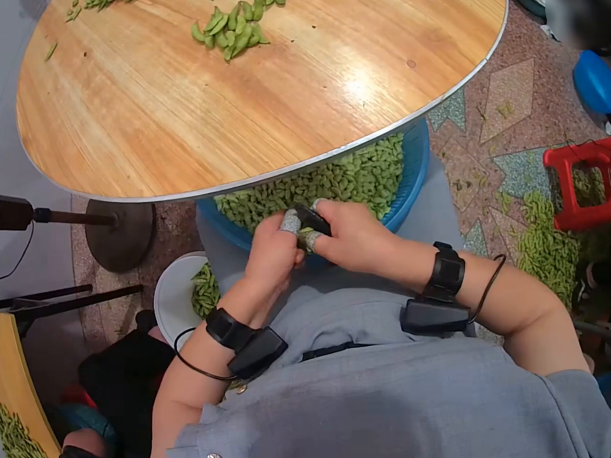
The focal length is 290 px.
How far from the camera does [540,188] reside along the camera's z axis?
3.258 feet

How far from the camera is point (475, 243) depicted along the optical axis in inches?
39.71

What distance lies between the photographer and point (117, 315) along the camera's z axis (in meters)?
1.14

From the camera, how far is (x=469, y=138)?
101.3 cm

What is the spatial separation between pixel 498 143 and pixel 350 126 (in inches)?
42.71

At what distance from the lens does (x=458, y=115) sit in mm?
1036

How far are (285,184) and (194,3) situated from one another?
13.63 inches

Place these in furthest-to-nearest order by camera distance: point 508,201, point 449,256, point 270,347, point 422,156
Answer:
point 508,201
point 422,156
point 270,347
point 449,256

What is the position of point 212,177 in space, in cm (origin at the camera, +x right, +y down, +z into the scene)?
(-10.4, -5.8, 31.2)

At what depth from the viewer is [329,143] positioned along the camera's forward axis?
0.31 m

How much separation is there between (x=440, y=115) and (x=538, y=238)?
2.273 feet

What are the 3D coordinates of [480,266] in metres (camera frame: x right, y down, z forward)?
(0.186, 0.039, 0.267)

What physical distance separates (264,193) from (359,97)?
0.24 meters

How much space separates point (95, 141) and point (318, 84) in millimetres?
323

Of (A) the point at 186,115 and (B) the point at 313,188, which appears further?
(B) the point at 313,188

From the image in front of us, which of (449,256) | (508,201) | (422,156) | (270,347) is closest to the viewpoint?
(449,256)

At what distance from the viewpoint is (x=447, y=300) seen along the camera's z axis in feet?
0.89

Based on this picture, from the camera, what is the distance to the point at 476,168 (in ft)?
3.35

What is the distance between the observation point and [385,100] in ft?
0.99

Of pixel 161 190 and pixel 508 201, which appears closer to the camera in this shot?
pixel 161 190

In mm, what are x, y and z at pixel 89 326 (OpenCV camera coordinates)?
(-1135, 498, 1137)

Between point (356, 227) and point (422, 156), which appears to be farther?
point (422, 156)

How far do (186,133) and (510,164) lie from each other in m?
1.25
